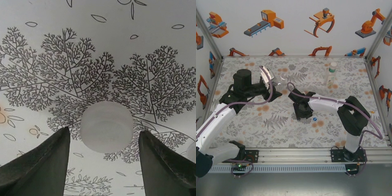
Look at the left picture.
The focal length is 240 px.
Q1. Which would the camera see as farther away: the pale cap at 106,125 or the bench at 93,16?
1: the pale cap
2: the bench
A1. 1

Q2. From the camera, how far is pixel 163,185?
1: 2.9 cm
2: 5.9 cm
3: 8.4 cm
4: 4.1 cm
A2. 3

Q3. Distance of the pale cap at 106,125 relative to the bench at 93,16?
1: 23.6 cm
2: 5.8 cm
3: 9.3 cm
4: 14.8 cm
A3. 2

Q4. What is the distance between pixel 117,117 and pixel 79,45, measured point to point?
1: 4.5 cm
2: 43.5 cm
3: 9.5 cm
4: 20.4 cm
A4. 1

